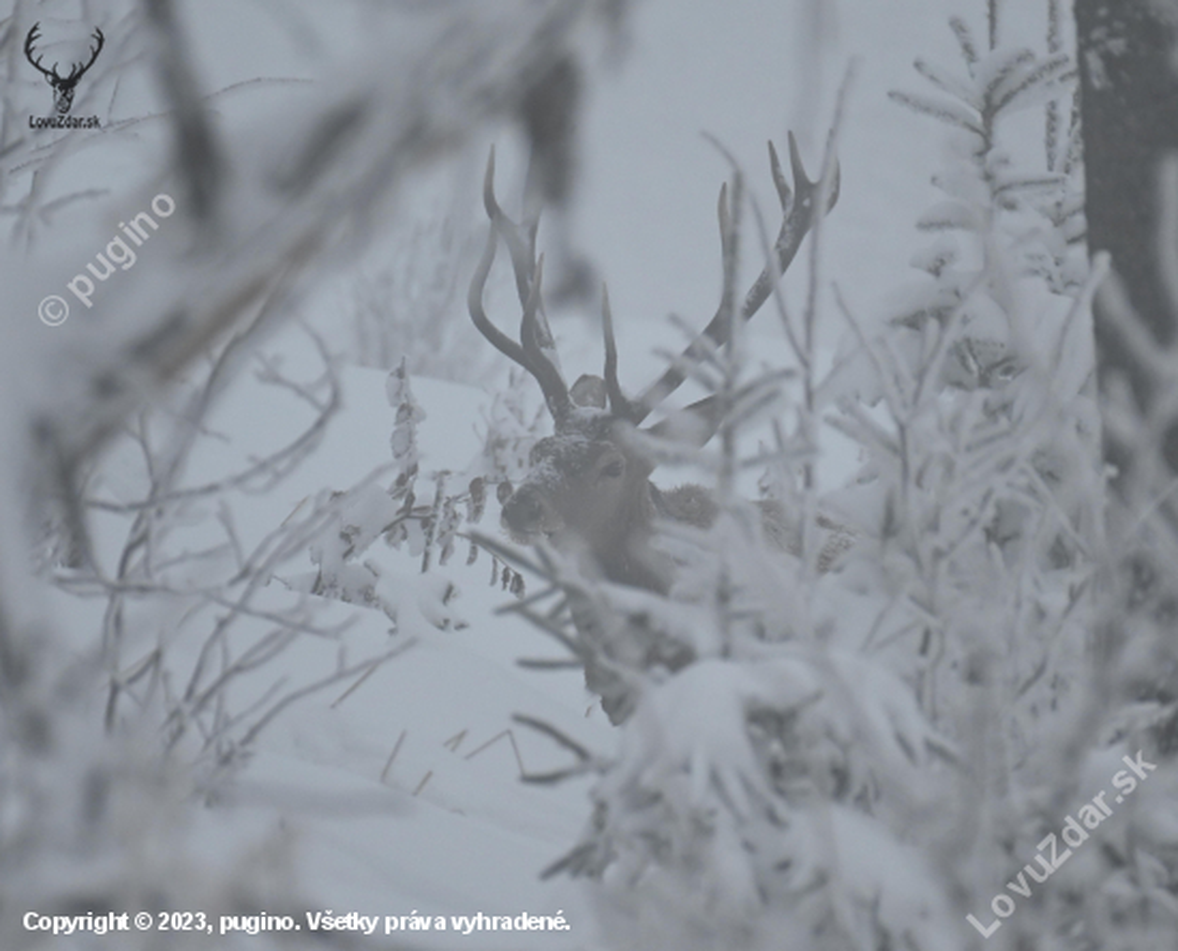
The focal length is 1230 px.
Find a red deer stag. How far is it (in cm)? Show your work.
Location: (600, 416)
Endpoints: (596, 566), (772, 146)
Size in pixels = sqrt((772 - 596)**2 + (566 - 146)**2) = 455 px
Real size ~ 100.0 cm
Distance = focal length * real size / size in pixels = 1230 * 100.0 / 455 = 270.3 cm
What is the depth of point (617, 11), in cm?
112.2
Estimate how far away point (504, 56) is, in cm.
106.4
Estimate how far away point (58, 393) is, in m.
1.04
